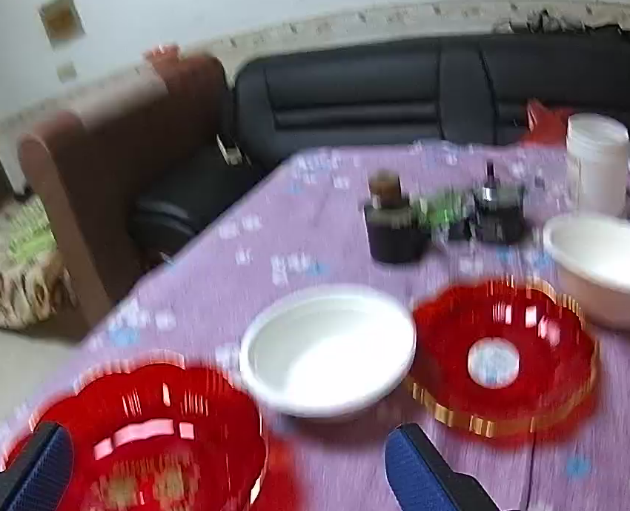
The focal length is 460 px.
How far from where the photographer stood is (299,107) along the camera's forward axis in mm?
1628

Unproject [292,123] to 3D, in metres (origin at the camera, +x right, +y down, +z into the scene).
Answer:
(-0.071, -0.490, 1.643)

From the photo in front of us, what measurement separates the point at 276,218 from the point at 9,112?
116.69 inches

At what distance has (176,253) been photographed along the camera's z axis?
1.45 m

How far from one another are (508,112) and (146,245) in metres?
1.29

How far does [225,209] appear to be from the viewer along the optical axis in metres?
1.50

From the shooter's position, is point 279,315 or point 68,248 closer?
point 279,315

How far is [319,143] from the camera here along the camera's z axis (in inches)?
62.46

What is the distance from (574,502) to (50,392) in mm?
452

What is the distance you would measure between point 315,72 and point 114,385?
4.860 feet

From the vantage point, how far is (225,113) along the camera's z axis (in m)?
1.78

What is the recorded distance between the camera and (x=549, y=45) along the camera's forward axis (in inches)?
49.22

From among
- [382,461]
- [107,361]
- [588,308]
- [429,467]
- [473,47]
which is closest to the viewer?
[429,467]

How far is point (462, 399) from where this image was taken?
0.31 meters

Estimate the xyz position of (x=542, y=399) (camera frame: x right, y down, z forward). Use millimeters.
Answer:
(170, 97, 291)

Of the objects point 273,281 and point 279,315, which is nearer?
point 279,315

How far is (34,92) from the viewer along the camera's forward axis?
237.9cm

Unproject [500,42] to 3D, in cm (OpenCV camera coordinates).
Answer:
(65.2, -71.9, 133.5)

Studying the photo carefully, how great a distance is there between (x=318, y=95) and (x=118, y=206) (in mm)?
807

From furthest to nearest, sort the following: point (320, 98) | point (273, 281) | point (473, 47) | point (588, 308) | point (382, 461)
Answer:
point (320, 98)
point (473, 47)
point (273, 281)
point (588, 308)
point (382, 461)

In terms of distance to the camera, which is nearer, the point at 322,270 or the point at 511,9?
the point at 322,270

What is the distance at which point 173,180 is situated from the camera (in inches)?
61.15

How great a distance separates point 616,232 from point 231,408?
0.39 meters
